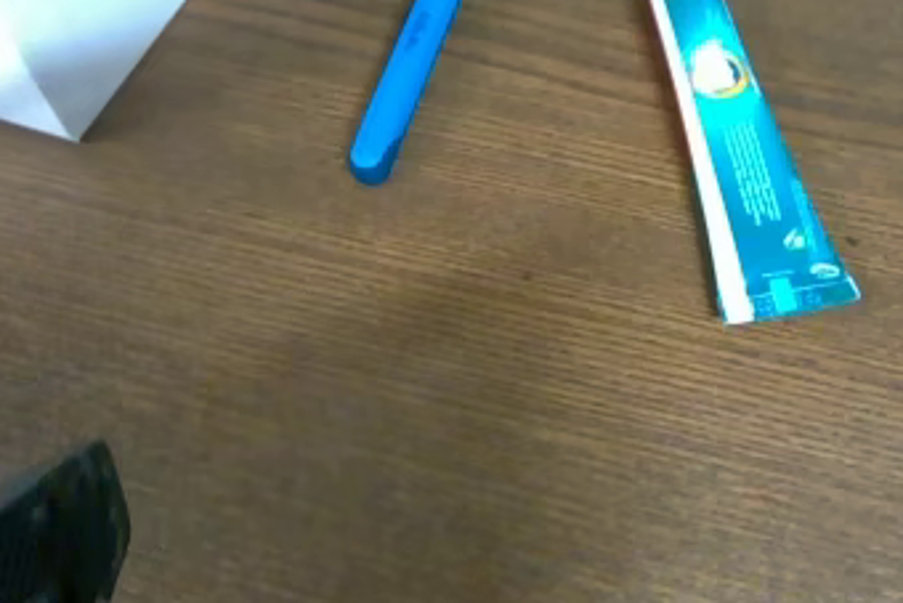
<question>If x were measured rightward from the left edge, which of the toothpaste tube and the image centre would have the higher x, the centre or the object?</question>
<answer>the object</answer>
<question>Which direction, right or left, do you sweep the toothpaste tube to get it farther from the gripper, as the camera sees it?</question>
<answer>right</answer>
